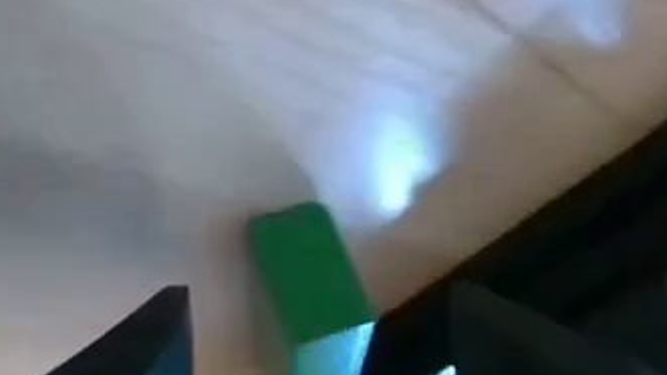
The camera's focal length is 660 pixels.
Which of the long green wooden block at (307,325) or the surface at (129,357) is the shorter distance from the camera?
surface at (129,357)

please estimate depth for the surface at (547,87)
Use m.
0.112

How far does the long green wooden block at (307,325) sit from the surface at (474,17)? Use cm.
5.2

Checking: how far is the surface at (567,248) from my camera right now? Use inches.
5.8

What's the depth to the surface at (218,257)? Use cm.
12.1

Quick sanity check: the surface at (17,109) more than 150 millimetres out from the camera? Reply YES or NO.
NO

